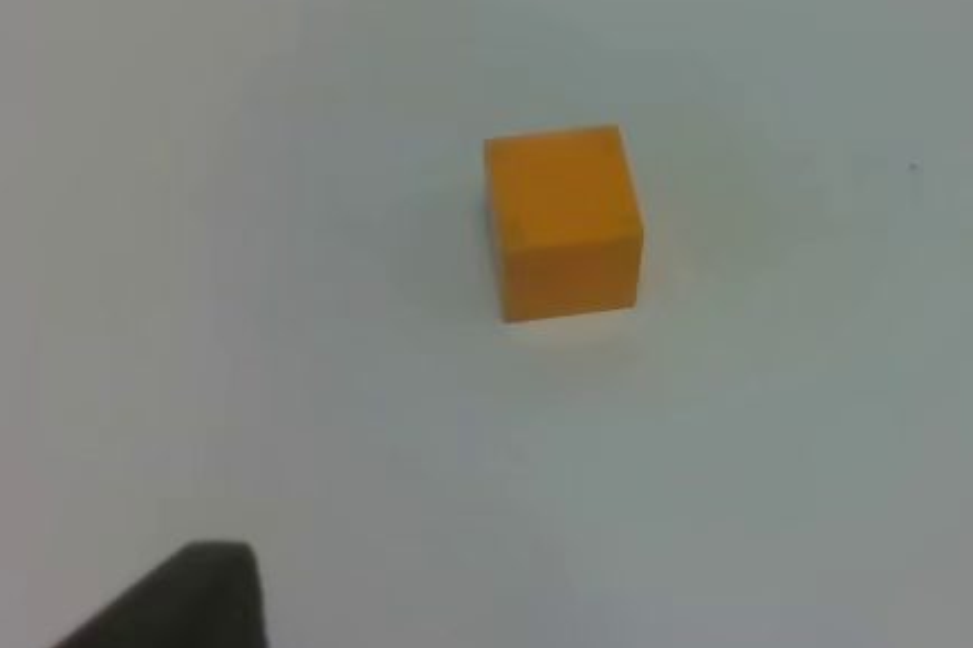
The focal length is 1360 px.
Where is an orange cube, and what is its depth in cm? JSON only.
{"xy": [566, 223], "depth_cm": 37.1}
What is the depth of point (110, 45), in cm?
44.7
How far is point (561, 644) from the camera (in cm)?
33.8
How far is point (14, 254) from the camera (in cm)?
39.5
